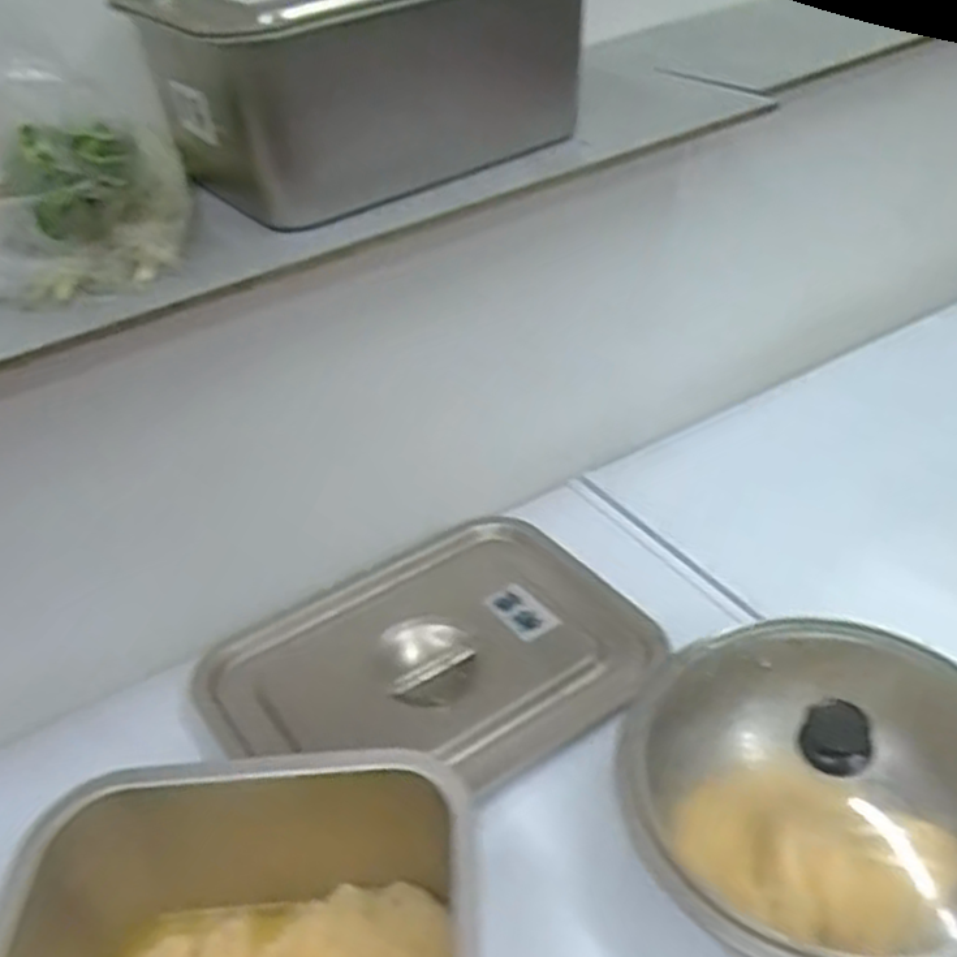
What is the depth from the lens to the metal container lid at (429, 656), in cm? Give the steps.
Edge pixels: (221, 752), (594, 571)
Actual size across the view ≈ 34.4 cm
Size in pixels = √((594 − 221)² + (752 − 571)²) = 415 px
Focal length ≈ 990 px
Depth = focal length × actual size ÷ size in pixels = 990 × 34.4 ÷ 415 = 82.1 cm
